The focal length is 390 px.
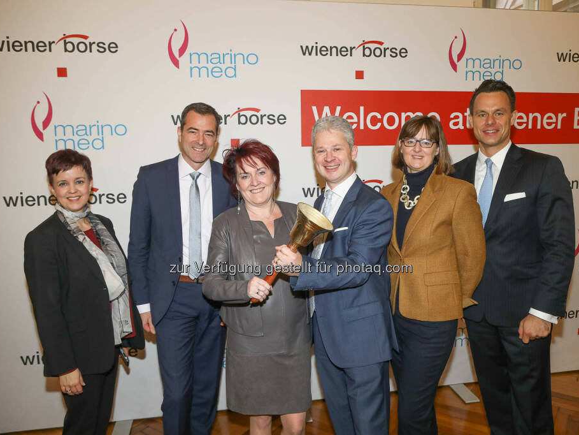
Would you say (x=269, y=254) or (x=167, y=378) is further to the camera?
(x=167, y=378)

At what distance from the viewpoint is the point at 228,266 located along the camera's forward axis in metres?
2.18

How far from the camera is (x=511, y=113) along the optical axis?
8.74 feet

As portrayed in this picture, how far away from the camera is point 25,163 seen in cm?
334

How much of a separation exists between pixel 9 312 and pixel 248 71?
2.98 m

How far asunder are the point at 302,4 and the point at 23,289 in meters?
3.52

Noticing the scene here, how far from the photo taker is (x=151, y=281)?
2749mm

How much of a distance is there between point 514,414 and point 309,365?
1.53 m

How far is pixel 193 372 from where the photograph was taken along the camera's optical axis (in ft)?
9.83

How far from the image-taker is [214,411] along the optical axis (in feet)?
10.4

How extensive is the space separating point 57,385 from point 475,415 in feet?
12.4

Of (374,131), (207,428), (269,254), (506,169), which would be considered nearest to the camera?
(269,254)

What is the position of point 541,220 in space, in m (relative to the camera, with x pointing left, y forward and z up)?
(-1.59, 2.43, -0.02)

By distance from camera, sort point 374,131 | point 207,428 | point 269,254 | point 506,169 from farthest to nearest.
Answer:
point 374,131, point 207,428, point 506,169, point 269,254

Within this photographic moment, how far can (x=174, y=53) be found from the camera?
339cm

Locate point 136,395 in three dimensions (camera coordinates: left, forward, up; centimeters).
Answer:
(142, 365, -166)

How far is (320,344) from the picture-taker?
2.35m

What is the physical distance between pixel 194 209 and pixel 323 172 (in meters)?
1.03

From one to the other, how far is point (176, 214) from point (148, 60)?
1522 millimetres

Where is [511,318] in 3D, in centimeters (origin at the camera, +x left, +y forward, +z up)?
(-145, 251, -66)

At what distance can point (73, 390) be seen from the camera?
2.20 meters

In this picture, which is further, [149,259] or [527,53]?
[527,53]

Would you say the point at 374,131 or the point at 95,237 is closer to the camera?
the point at 95,237
